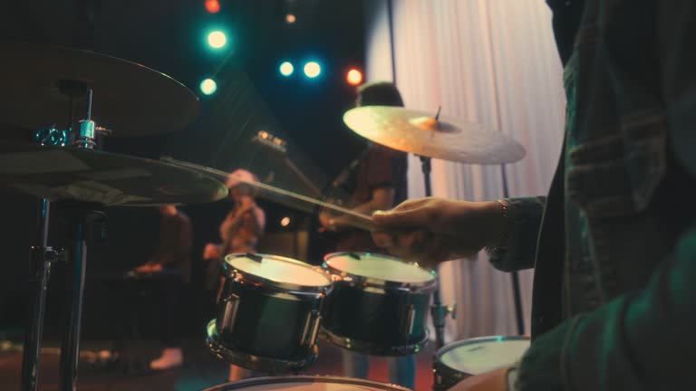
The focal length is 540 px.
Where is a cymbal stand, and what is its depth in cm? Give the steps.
Pixel: (437, 300)
Opposite edges: (426, 157), (442, 346)
Apparent span = sqrt((442 - 426)**2 + (346 - 157)**2) = 190 px
True span ~ 43.3 cm
Depth = focal length * true span / apparent span = 540 * 43.3 / 190 = 123.1 cm
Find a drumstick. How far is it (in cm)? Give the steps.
Pixel: (296, 196)
Opposite edges: (162, 157), (374, 225)
Apparent span = sqrt((374 - 162)**2 + (225 - 157)**2) = 223 px
True span ~ 29.7 cm
Depth = focal length * true span / apparent span = 540 * 29.7 / 223 = 71.9 cm
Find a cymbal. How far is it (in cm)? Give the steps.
Pixel: (432, 135)
Opposite edges: (343, 117), (523, 155)
Apparent span = sqrt((523 - 343)**2 + (155 - 117)**2) = 184 px
True span ~ 39.3 cm
Depth = focal length * true span / apparent span = 540 * 39.3 / 184 = 115.3 cm
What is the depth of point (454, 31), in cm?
178.3
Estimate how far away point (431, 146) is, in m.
1.141
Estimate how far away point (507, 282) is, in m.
1.576
